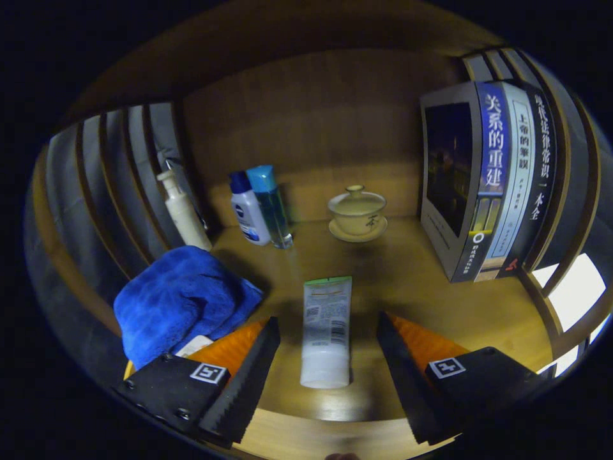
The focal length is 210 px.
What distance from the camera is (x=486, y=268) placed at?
0.557 feet

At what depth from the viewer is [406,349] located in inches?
3.33

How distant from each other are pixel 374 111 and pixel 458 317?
353mm

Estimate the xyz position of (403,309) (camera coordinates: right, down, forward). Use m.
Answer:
(0.100, 0.095, 0.187)

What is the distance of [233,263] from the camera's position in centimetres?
33.0

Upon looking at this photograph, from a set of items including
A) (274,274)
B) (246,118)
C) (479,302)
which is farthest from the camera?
(246,118)

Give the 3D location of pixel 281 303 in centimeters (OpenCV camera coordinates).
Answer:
(-3.1, 10.0, 23.3)

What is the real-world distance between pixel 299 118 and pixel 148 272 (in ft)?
1.169

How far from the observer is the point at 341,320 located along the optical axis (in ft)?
0.557

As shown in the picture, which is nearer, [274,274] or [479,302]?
[479,302]

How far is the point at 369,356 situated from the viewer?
5.77 inches

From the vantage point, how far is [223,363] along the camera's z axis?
0.259ft

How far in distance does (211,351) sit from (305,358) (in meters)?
0.075

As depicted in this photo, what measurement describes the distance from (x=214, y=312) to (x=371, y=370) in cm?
15.3

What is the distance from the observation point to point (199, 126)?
345 millimetres

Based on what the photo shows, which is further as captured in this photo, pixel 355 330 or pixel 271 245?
pixel 271 245

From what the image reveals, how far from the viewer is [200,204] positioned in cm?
42.3

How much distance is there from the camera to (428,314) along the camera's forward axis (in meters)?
0.170

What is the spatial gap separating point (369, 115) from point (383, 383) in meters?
0.399

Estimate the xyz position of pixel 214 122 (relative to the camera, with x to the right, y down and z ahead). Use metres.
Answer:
(-0.189, -0.247, 0.336)

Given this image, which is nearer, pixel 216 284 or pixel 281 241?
pixel 216 284

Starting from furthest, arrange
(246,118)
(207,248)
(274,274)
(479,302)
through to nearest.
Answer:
(207,248), (246,118), (274,274), (479,302)

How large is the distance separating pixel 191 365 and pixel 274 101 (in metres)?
0.404
